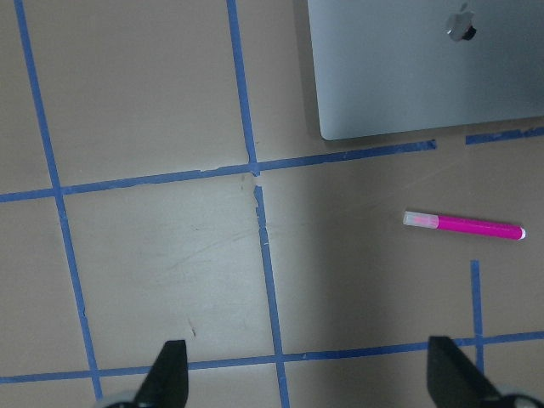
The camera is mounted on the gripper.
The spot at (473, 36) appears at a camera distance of 0.41 m.
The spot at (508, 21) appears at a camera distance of 0.41 m.
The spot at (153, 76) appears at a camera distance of 0.45 m.
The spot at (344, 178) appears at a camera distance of 0.45 m.
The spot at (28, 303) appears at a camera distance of 0.50 m.
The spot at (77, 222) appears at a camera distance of 0.48 m.
